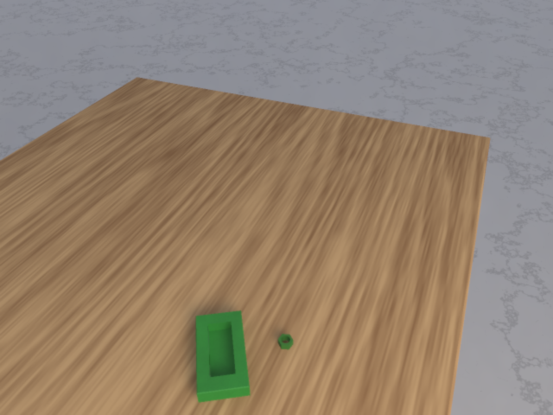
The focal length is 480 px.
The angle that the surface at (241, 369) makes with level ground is 0 degrees.
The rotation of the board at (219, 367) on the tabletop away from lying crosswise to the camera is 82 degrees.
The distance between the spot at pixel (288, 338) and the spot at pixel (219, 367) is 5 cm.
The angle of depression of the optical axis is 37 degrees.
